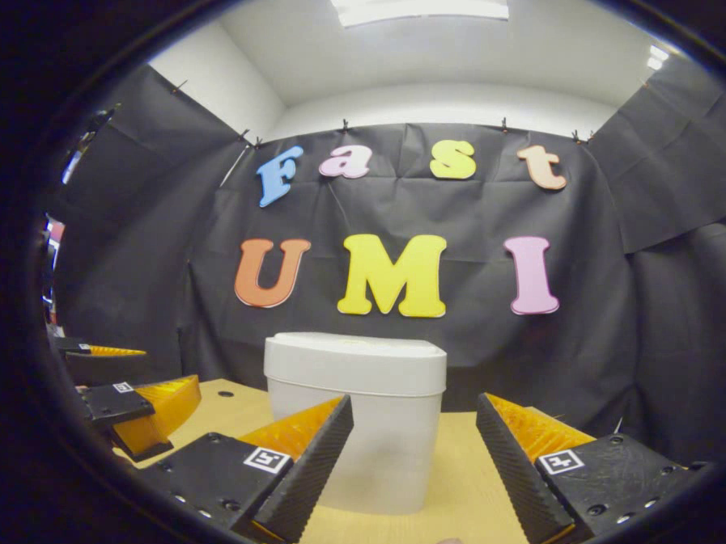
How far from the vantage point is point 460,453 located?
38.1cm

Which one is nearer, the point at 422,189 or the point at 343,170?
the point at 422,189

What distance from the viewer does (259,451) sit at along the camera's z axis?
0.071 metres

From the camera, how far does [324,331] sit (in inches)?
31.89

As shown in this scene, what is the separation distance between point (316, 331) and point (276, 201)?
2.139ft

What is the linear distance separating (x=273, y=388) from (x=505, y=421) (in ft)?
0.727

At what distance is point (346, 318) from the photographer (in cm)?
81.0

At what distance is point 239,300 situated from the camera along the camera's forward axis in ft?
2.978

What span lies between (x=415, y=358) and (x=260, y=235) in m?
0.956

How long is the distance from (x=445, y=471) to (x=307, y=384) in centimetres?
36.6

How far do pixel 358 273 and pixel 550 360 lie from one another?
0.708 metres

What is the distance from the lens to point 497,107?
1263 mm

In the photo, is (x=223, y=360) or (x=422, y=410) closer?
(x=422, y=410)

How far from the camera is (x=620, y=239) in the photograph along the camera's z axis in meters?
0.541

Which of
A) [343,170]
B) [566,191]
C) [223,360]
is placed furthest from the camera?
[343,170]

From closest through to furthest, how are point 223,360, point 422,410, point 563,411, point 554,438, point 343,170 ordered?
point 554,438 < point 422,410 < point 563,411 < point 223,360 < point 343,170

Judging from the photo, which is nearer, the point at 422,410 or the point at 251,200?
the point at 422,410

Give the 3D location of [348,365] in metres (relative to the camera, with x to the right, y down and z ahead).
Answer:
(-0.016, 0.097, 0.221)

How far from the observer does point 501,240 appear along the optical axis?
0.749m

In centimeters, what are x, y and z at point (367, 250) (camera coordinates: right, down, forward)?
(1.5, -8.3, 85.8)

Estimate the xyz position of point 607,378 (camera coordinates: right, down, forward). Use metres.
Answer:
(0.775, 0.397, 0.471)

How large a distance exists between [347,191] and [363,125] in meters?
0.566

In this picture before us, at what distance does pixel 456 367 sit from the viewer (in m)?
0.667
